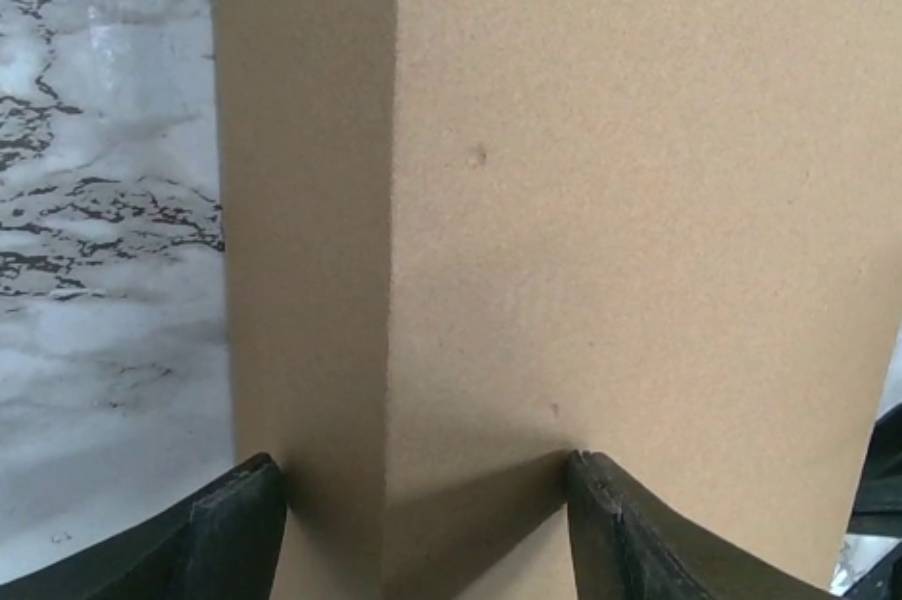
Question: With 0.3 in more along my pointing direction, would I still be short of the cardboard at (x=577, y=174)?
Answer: yes

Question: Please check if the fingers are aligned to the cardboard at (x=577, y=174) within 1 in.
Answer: no

